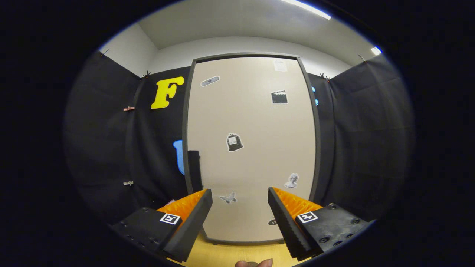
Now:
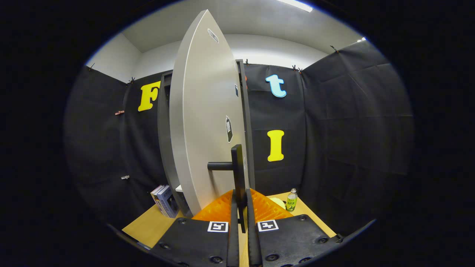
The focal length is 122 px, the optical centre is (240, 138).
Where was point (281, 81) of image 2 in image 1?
[313, 89]
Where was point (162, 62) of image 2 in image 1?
[186, 60]
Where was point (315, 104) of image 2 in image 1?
[345, 115]
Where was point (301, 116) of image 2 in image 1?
[330, 127]
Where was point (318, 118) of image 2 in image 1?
[348, 129]
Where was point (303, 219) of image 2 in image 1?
on the gripper
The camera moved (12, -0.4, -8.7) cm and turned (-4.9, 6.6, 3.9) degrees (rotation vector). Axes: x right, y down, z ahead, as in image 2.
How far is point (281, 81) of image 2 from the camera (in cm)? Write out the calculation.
Same point in image 1: (313, 89)
Lens distortion: too large to triangulate
Depth by eye ≈ 97.6 cm
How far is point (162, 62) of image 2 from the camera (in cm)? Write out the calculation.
Same point in image 1: (186, 60)
Lens distortion: too large to triangulate
Depth by eye ≈ 83.3 cm
